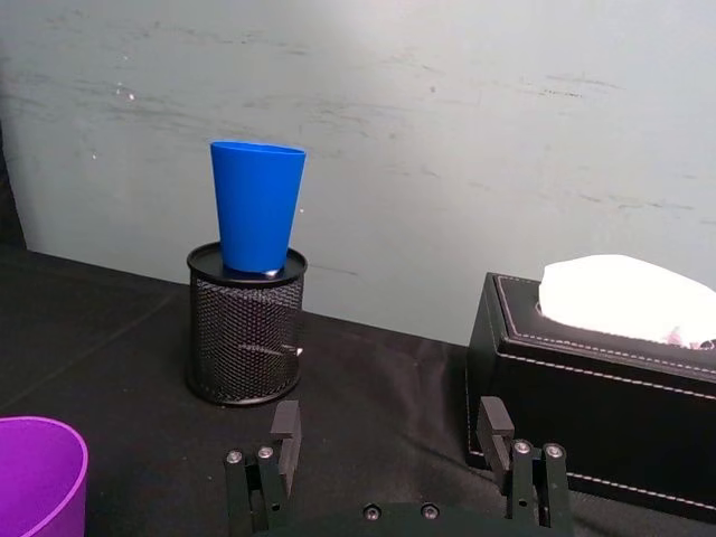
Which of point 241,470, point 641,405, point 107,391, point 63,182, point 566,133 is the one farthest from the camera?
point 63,182

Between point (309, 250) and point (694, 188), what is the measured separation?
1.803ft

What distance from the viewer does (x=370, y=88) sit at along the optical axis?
63.3cm

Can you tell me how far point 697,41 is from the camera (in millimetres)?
522

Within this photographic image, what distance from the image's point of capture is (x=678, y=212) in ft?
1.91

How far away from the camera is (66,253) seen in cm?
87.4

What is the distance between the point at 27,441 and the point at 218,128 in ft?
2.06

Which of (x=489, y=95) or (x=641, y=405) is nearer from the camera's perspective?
(x=641, y=405)

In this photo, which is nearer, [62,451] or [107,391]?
[62,451]

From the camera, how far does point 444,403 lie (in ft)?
1.11

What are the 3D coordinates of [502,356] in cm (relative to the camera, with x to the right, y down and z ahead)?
(8.2, 4.9, 24.7)

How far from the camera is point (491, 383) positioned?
0.835 feet

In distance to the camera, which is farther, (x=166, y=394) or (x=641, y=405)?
(x=166, y=394)

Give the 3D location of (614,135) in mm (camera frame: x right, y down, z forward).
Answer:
(338, -175, 573)

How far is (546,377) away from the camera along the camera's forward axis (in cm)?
24.5

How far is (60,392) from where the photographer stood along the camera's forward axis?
0.986 ft

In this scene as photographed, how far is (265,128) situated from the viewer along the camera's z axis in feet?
2.27

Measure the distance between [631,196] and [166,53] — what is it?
0.73 m

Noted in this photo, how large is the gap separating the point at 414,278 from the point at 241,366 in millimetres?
439

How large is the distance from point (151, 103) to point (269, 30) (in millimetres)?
241

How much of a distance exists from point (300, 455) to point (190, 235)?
603mm

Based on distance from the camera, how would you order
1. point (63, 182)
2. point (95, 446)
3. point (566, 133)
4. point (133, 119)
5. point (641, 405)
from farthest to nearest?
point (63, 182) → point (133, 119) → point (566, 133) → point (95, 446) → point (641, 405)

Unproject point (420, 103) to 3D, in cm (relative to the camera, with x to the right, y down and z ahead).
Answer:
(8.9, -23.5, 62.2)
